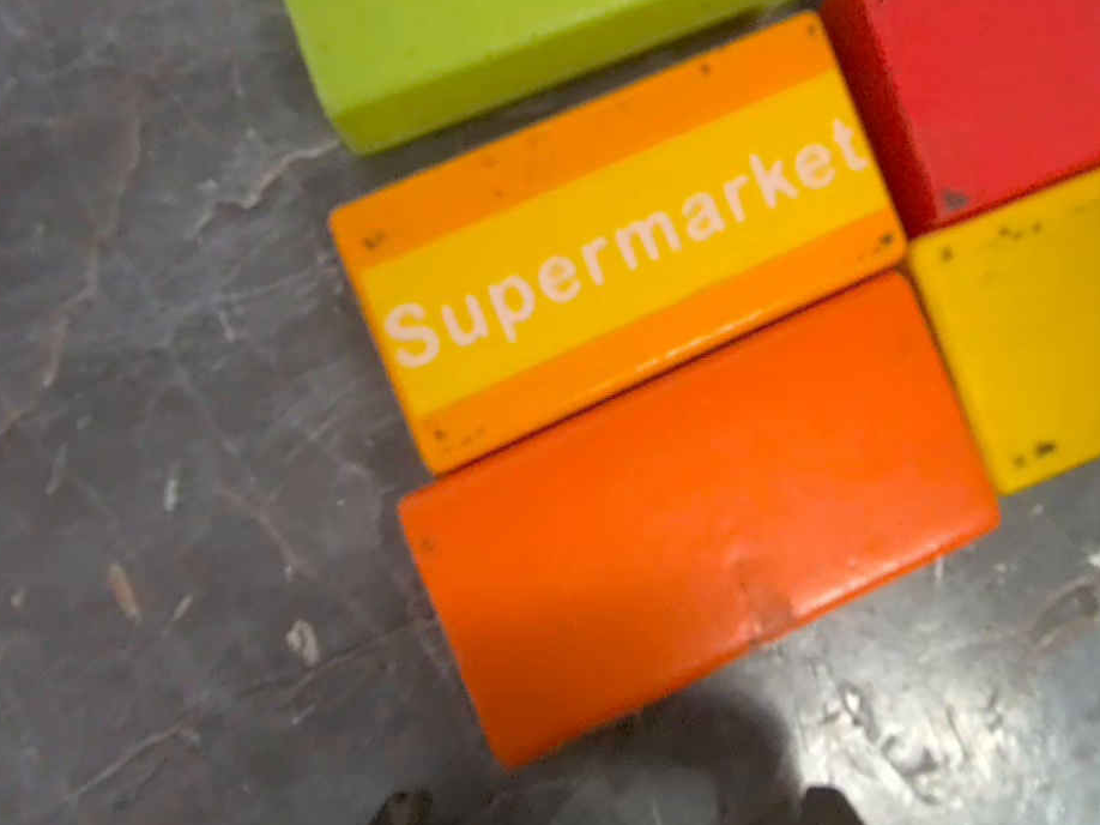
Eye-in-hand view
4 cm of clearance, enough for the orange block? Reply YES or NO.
YES

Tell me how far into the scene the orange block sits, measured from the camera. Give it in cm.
8.7 cm

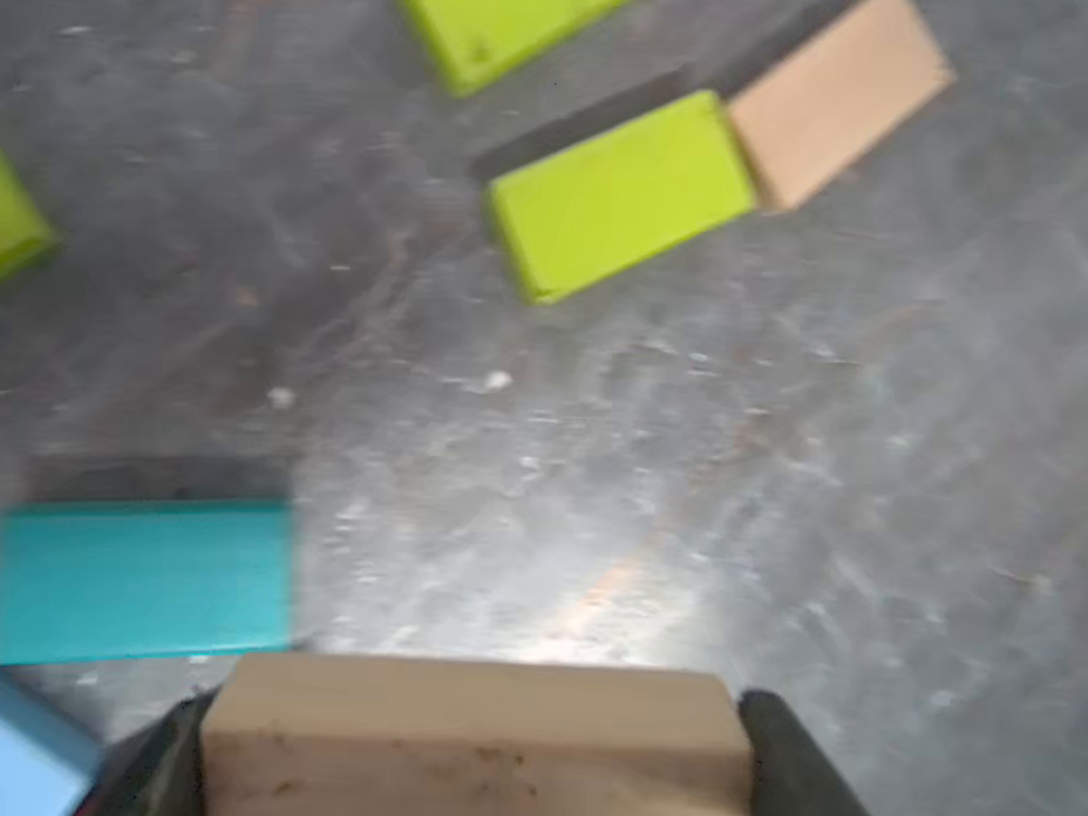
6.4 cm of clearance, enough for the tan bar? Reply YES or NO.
YES

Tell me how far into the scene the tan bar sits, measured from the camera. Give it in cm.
20.0 cm

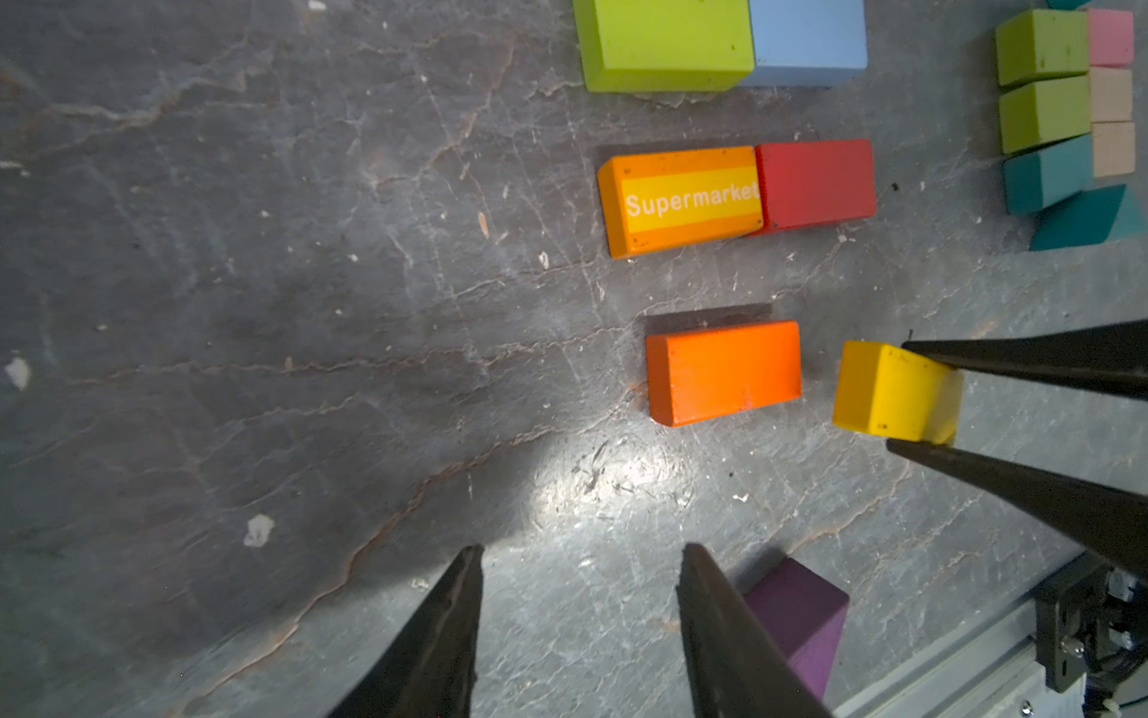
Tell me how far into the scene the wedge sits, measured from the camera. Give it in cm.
15.7 cm

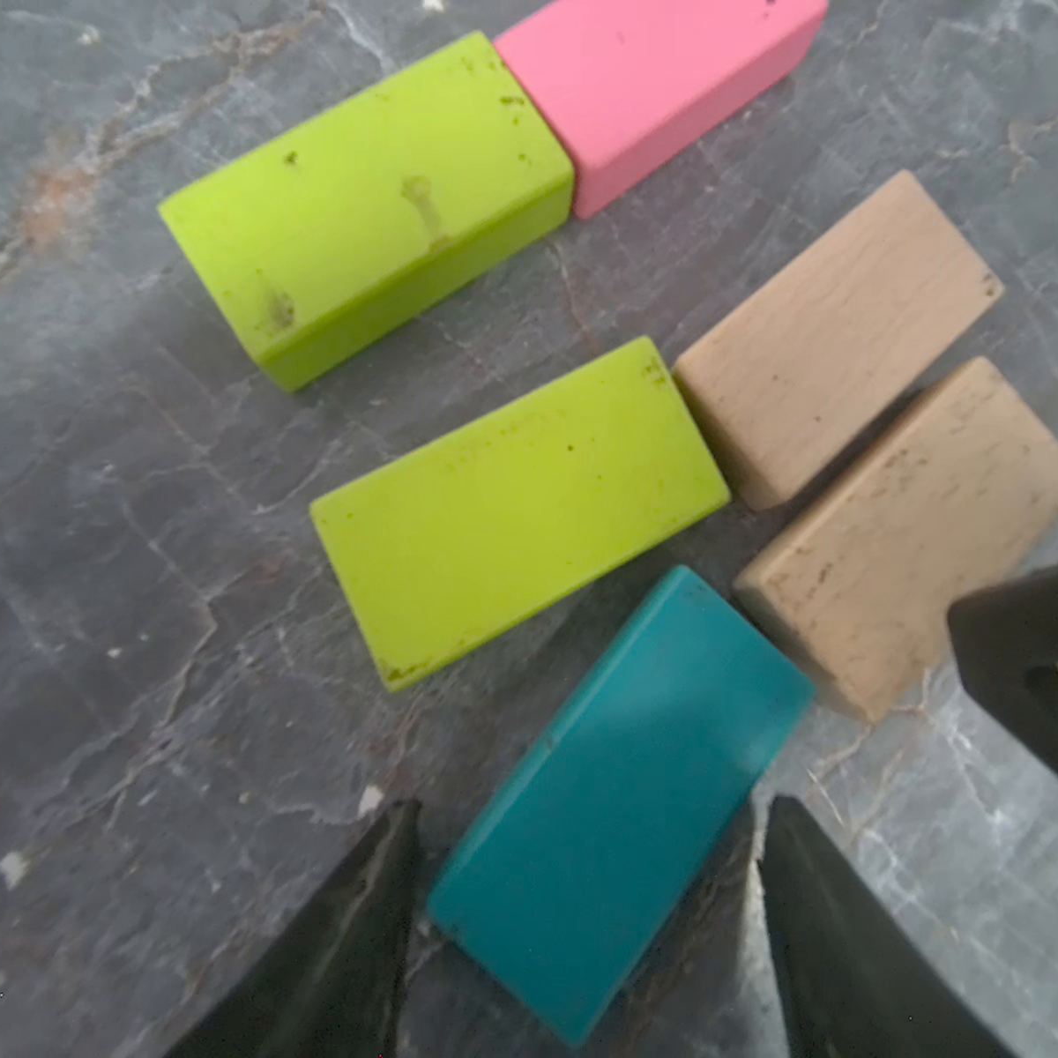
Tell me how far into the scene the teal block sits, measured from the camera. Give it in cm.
9.0 cm

